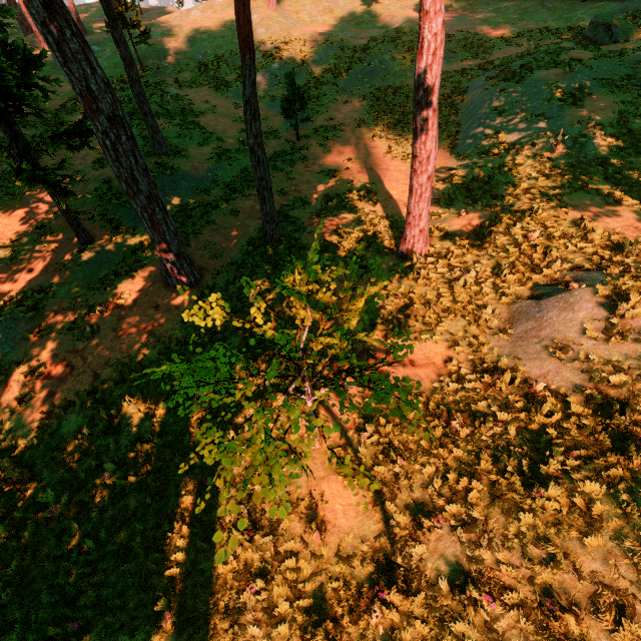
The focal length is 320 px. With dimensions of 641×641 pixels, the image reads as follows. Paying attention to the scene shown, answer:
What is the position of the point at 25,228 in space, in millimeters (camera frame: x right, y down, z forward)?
(-13380, -4157, 14539)

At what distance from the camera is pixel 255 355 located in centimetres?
981

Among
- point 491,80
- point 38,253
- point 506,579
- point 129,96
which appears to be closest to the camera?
point 506,579

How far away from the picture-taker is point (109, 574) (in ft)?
21.4

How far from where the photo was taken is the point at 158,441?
8.22m

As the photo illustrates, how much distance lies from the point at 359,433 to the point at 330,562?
2.60 metres

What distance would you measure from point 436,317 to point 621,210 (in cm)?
781

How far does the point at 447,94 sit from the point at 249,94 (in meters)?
17.2

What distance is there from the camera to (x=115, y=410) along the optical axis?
8.84 metres

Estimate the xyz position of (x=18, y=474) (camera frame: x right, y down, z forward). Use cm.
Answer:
(-724, 369, 769)

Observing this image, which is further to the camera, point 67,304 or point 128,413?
point 67,304

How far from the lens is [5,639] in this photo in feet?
19.4

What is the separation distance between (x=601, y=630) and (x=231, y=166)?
21.0 metres

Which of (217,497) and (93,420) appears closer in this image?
(217,497)

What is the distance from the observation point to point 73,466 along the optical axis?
801cm

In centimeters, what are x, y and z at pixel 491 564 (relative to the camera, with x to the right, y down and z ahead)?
(287, 410, 539)

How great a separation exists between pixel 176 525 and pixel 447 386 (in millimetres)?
6975

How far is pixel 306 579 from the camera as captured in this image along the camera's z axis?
6188 millimetres

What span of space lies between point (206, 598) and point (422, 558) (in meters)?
4.12

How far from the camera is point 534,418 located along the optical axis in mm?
6969

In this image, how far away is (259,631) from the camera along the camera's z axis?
18.9 ft

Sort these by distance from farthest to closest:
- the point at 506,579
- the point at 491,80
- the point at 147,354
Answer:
the point at 491,80 → the point at 147,354 → the point at 506,579
